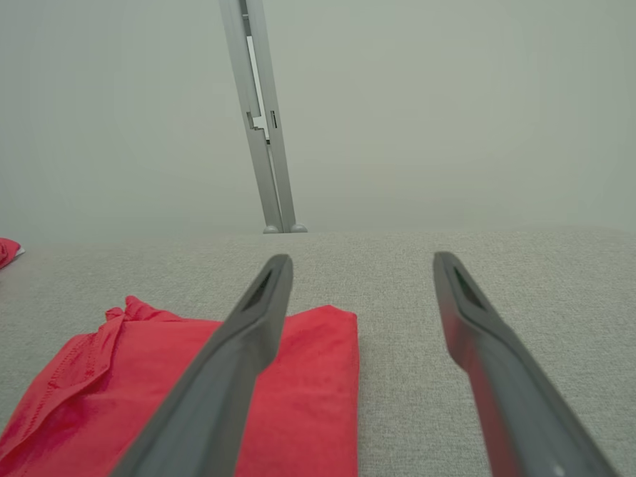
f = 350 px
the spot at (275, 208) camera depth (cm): 85
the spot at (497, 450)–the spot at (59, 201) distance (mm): 1080
